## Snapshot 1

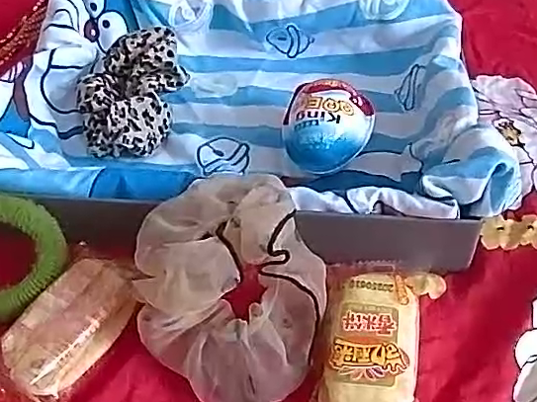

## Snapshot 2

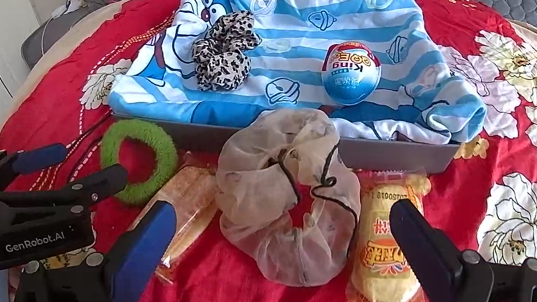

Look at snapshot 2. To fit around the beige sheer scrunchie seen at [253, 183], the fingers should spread 3.3 in.
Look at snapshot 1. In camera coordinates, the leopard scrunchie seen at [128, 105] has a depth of 14.8 in.
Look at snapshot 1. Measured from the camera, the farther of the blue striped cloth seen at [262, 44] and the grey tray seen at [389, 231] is the blue striped cloth.
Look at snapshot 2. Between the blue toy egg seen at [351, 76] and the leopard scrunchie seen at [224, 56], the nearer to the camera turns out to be the blue toy egg.
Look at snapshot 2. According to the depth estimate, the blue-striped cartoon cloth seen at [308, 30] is 12.8 in from the camera.
